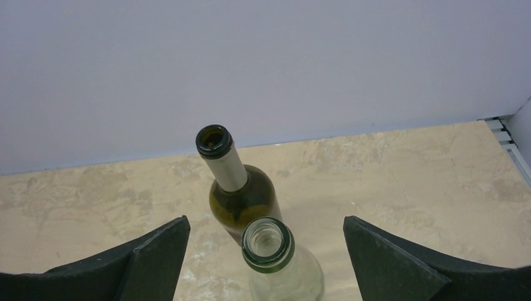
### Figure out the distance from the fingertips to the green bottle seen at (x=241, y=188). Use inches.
~4.7 inches

